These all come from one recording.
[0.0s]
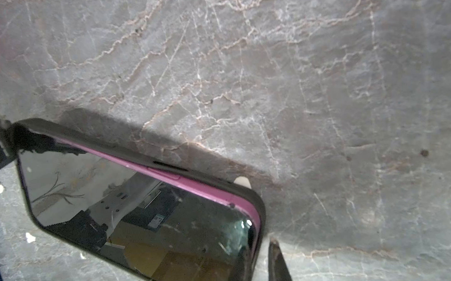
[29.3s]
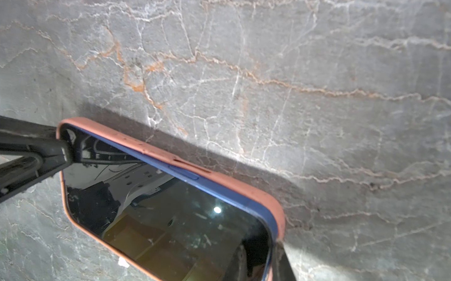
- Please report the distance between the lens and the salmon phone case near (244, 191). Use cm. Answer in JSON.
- {"result_cm": 9.7}
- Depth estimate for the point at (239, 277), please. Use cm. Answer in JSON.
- {"result_cm": 7.4}
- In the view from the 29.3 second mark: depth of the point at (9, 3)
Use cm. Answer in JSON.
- {"result_cm": 17.1}
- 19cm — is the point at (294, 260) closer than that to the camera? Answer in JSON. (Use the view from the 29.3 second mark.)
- {"result": true}
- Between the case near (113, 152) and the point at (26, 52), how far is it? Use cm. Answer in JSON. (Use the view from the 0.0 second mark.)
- {"result_cm": 8.4}
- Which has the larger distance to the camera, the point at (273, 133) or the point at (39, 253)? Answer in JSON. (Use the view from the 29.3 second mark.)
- {"result": "point at (39, 253)"}
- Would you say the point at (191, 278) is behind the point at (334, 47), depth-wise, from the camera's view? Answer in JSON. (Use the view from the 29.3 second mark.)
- {"result": true}
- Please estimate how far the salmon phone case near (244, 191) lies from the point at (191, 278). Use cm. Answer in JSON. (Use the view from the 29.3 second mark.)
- {"result_cm": 6.0}
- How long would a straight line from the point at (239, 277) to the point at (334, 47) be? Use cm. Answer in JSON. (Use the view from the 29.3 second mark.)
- {"result_cm": 8.7}
